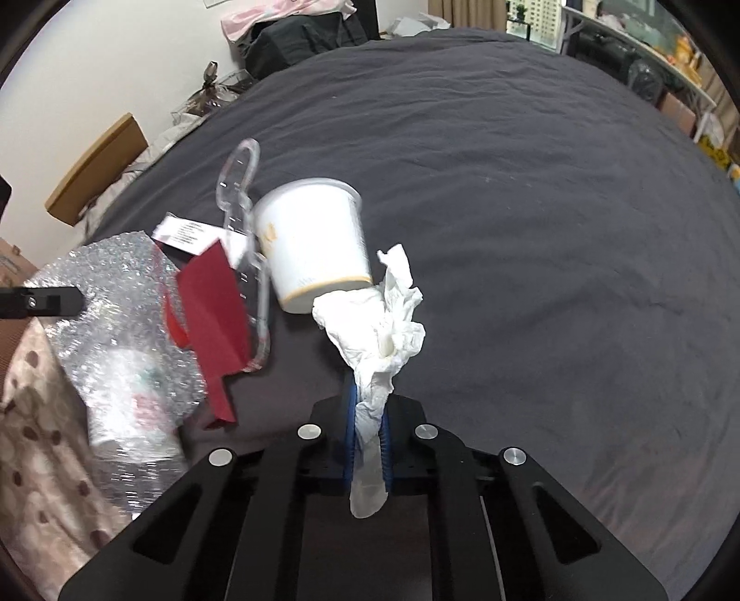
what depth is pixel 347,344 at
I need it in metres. 0.122
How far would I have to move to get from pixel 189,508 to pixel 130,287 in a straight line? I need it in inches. 7.2
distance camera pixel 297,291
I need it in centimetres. 13.7
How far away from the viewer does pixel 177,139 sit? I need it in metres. 0.280
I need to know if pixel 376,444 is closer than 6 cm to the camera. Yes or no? No.
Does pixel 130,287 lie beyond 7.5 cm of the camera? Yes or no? Yes.
